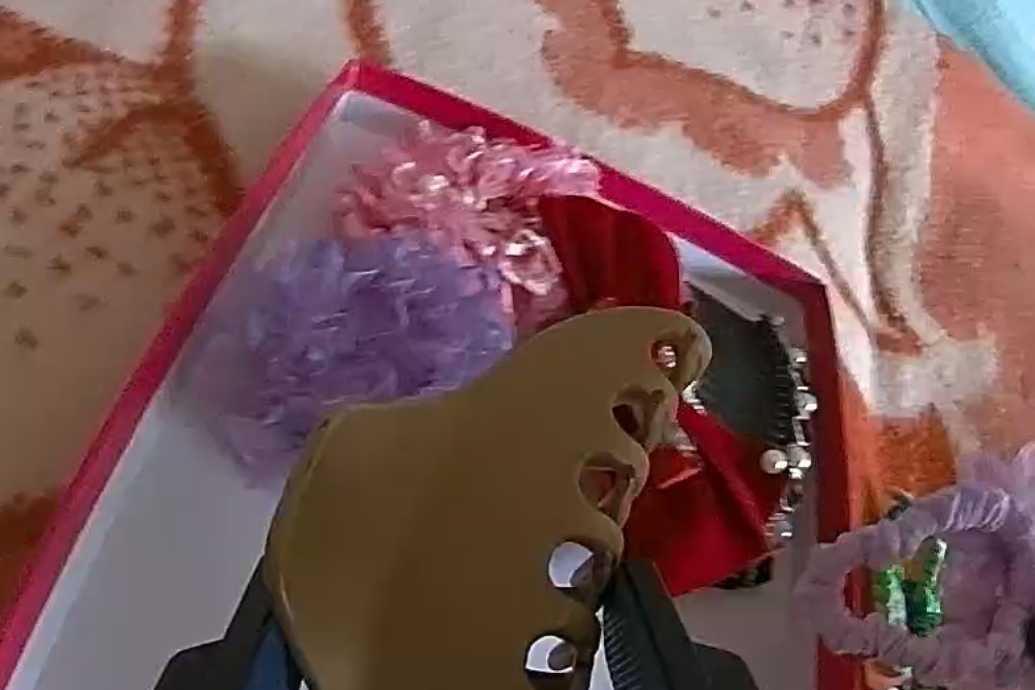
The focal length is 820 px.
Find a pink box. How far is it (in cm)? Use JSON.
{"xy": [145, 561], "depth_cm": 18.0}
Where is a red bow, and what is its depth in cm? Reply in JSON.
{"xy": [708, 501], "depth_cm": 22.1}
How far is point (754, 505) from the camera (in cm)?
23.4
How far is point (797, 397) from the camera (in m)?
0.269
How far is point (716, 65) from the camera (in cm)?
41.4
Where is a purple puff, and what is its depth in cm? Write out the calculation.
Position in the image: (335, 322)
Edges: (205, 403), (475, 264)
Size in the image = sqrt((475 - 205)^2 + (403 - 264)^2) = 304 px
Physical size ≈ 8.2 cm
Depth = focal length * physical size / size in the image = 820 * 8.2 / 304 = 22.1 cm
